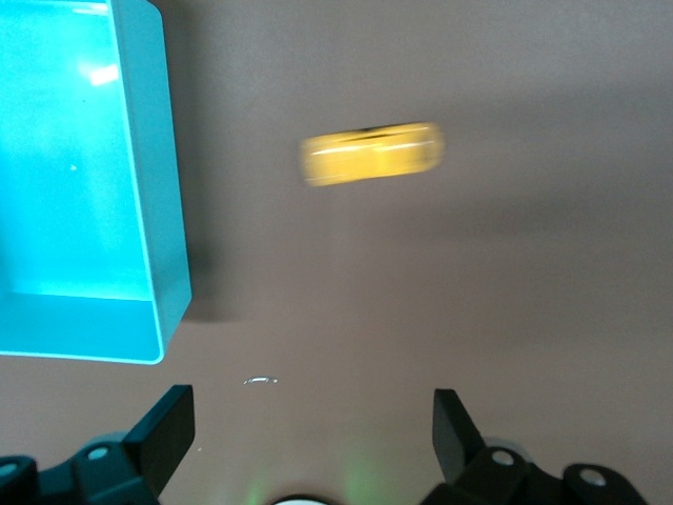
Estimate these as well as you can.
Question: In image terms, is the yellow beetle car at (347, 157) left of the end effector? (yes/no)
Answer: no

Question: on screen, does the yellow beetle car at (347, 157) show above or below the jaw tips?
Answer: above

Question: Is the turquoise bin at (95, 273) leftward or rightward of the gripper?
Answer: left

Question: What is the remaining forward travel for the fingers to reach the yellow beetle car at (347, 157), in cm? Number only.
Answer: 25.1

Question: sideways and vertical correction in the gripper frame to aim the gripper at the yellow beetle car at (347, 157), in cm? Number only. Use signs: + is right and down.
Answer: 1.7, -13.9

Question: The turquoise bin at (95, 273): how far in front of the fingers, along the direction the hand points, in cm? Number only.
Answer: 30.5

